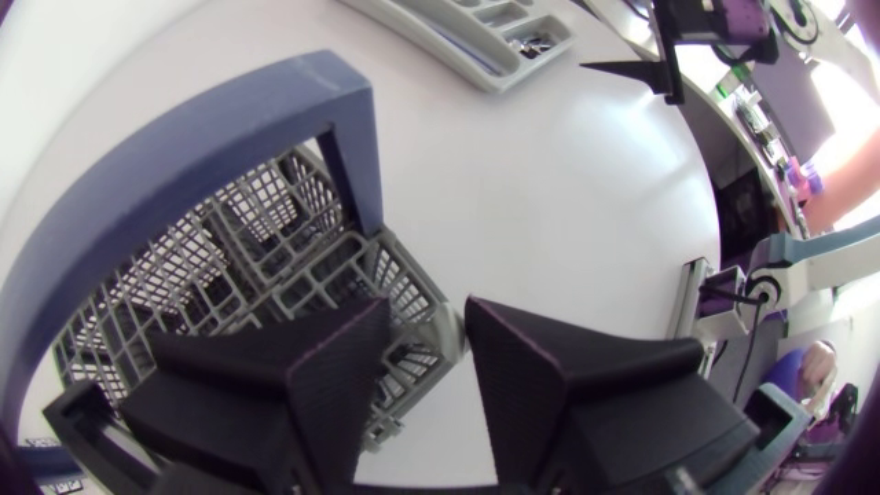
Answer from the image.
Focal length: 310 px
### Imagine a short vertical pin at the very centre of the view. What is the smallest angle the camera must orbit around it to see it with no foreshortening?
68 degrees.

